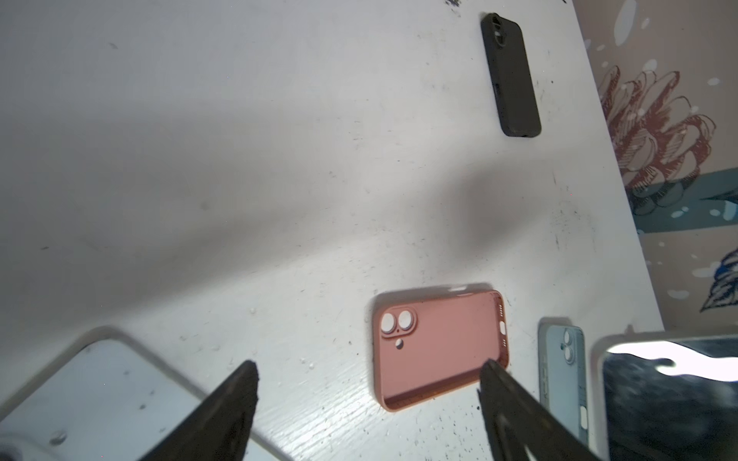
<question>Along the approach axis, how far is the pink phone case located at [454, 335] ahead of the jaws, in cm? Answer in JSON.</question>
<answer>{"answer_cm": 11.1}</answer>
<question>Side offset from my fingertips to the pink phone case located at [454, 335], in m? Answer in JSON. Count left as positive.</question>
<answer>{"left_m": -0.084}</answer>
